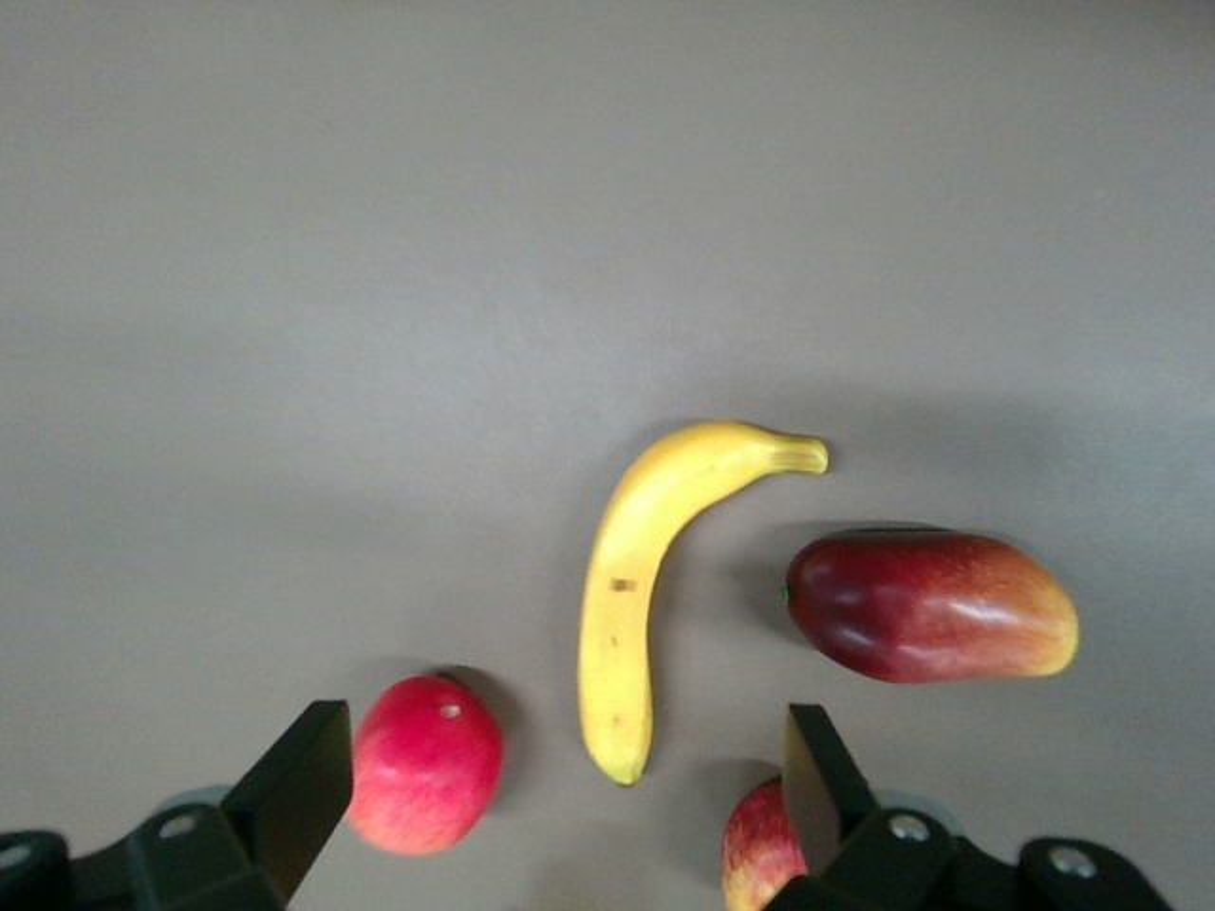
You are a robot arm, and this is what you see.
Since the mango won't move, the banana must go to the right in the image to meet it.
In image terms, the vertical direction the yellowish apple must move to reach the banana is up.
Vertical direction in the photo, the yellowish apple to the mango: up.
